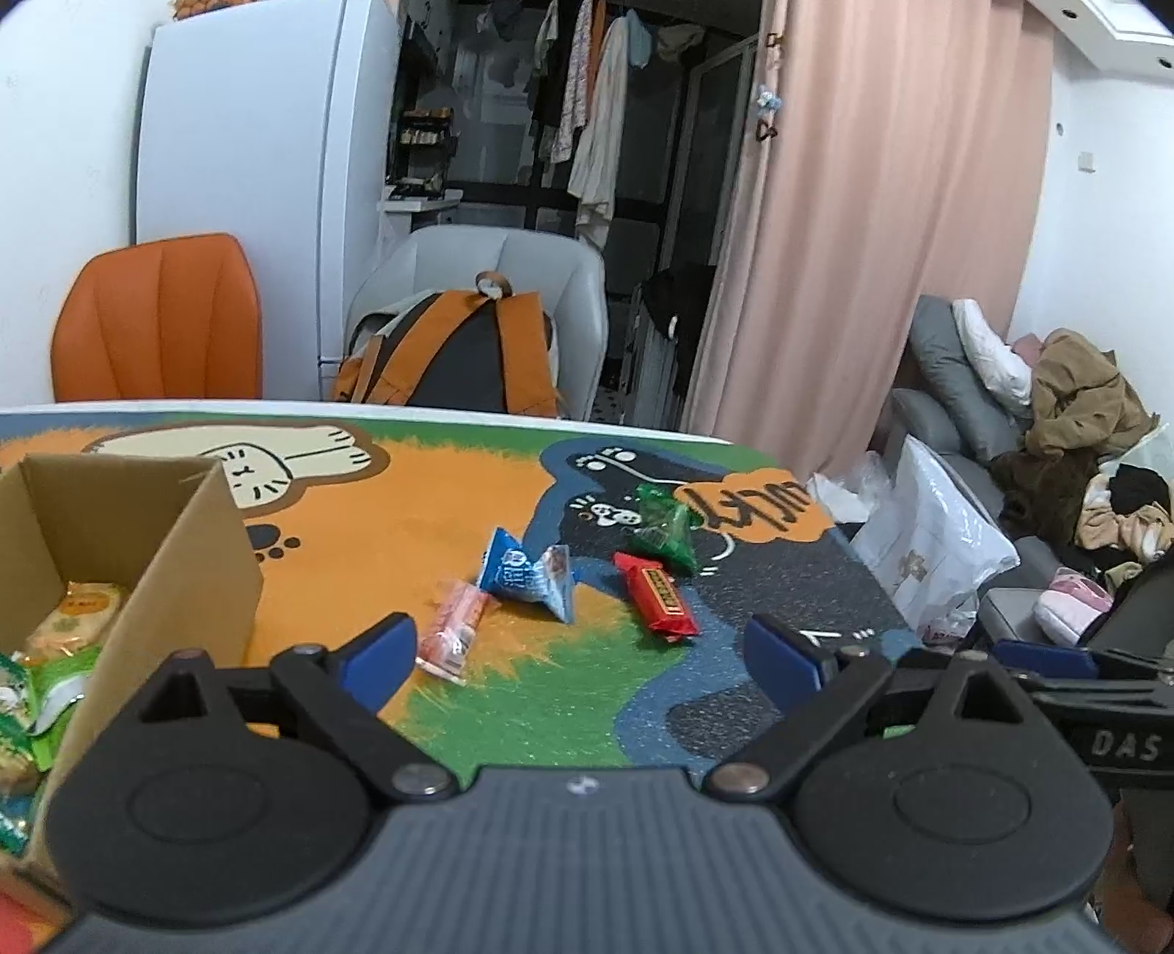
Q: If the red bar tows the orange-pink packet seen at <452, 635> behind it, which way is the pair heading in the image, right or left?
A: right
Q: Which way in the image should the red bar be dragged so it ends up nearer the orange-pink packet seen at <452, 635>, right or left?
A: left
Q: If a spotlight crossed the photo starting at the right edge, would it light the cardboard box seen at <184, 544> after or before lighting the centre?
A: after
